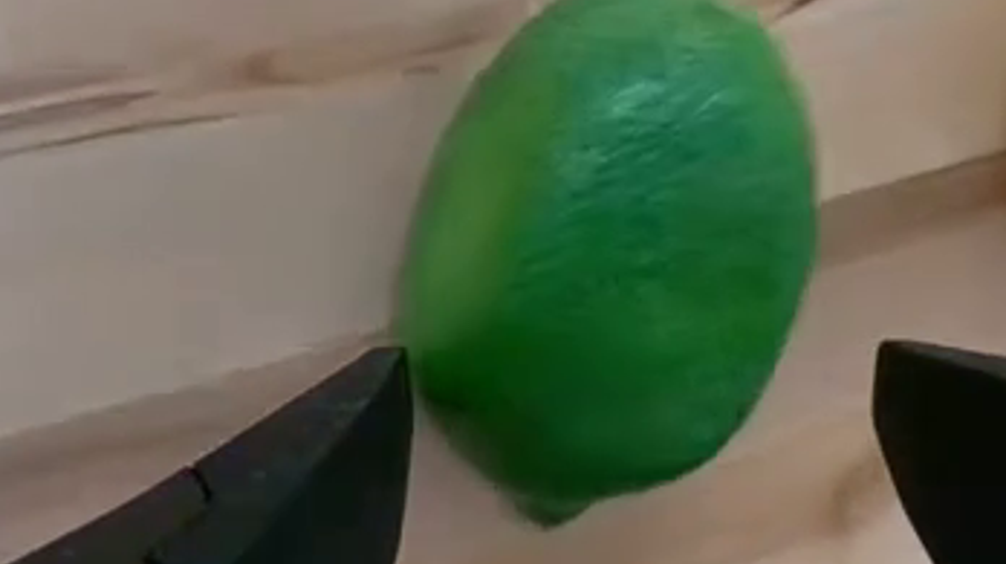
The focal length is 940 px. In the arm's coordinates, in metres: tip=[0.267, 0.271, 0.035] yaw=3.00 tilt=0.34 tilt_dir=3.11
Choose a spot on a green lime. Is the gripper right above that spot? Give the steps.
Green lime: at (617, 235)
Where the gripper would land: (643, 372)
Gap right in the picture ≈ -0.002 m
Gap up in the picture ≈ 0.017 m
Picture right, in the arm's axes = (cos(yaw), sin(yaw)) = (cos(3.00), sin(3.00)) = (-0.990, 0.141)
Picture up, in the arm's axes = (-sin(yaw), cos(yaw)) = (-0.141, -0.990)
Move = gap right · picture right + gap up · picture up = -0.002 · (-0.990, 0.141) + 0.017 · (-0.141, -0.990) = (0.000, -0.017) m
New position = tip + move = (0.267, 0.271) + (0.000, -0.017) = (0.267, 0.254) m
Distance to move = √(0.000² + (-0.017)²) = 0.017 m
Lined up (within 0.02 m)? 0.017 < 0.02, so yes
